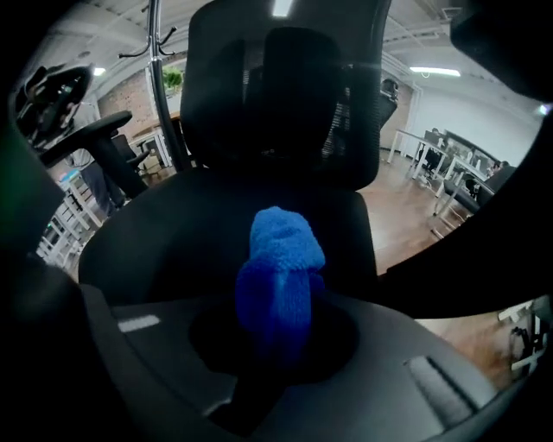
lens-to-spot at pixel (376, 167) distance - 20 centimetres
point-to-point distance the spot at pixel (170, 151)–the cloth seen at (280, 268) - 66 centimetres
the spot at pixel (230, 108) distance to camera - 20 centimetres
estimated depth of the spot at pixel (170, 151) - 42 centimetres
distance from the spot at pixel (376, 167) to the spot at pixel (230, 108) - 30 centimetres
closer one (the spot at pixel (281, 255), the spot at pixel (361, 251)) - the spot at pixel (281, 255)
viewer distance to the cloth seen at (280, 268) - 6 centimetres
